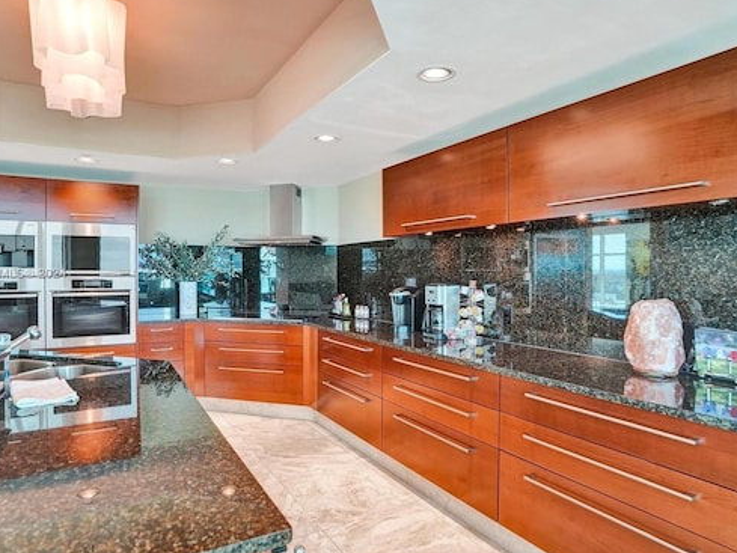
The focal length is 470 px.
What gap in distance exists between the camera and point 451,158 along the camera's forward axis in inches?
108

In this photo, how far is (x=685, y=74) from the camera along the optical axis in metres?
1.73

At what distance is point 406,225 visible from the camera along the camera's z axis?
3114 mm

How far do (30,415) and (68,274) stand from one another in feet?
8.36

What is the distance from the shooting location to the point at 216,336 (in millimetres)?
3927

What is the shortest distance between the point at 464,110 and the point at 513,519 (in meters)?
1.83

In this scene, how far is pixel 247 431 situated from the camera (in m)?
3.52

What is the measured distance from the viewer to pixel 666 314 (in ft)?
6.05

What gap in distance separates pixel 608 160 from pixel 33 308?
374 centimetres

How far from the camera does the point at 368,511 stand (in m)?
2.41

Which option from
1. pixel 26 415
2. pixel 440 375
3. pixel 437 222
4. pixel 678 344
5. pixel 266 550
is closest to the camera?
pixel 266 550

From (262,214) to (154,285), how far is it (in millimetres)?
1203

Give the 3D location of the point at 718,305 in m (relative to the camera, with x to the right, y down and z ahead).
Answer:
(1.37, 0.11, 1.89)

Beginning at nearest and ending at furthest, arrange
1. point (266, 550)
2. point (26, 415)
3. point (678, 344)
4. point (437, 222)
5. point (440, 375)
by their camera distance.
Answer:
point (266, 550) → point (26, 415) → point (678, 344) → point (440, 375) → point (437, 222)

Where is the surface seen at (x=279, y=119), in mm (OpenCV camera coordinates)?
(-494, -868, 2602)

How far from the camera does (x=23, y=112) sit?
278cm

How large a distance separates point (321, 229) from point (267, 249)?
2.14ft

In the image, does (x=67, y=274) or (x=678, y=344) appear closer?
(x=678, y=344)

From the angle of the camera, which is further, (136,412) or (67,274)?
(67,274)

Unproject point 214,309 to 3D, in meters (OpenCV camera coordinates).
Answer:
(-1.49, 0.32, 4.54)

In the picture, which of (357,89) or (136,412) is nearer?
(136,412)

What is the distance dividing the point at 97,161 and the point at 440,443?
9.76 ft

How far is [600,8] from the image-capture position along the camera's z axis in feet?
4.71
